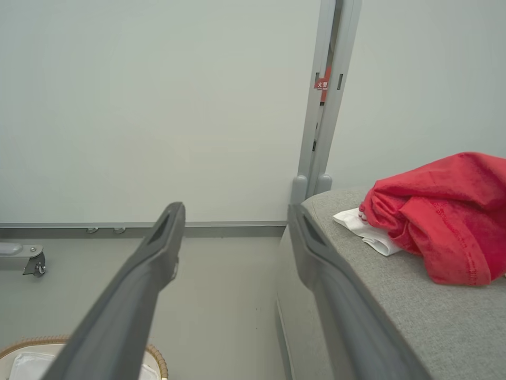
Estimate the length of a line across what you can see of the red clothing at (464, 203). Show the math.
Real size ≈ 13.4 cm
Edges: (449, 157), (491, 280)
Size in the image = √((491 - 449)² + (280 - 157)²) = 130 px
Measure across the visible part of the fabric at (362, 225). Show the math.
Real size ≈ 9.4 cm
Edges: (342, 211), (397, 251)
Size in the image = √((397 - 342)² + (251 - 211)²) = 68 px
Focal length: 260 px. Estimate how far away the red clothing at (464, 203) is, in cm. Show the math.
Distance = focal length · real size / size in the image = 260 · 13.4 / 130 = 26.8 cm
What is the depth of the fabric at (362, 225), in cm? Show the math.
Distance = focal length · real size / size in the image = 260 · 9.4 / 68 = 35.9 cm
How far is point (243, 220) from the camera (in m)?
0.842
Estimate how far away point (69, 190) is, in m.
0.787
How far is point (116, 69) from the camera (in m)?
0.614
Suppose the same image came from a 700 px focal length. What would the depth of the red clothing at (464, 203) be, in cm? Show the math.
Distance = focal length · real size / size in the image = 700 · 13.4 / 130 = 72.2 cm
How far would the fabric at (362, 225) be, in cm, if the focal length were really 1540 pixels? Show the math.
Distance = focal length · real size / size in the image = 1540 · 9.4 / 68 = 212.9 cm
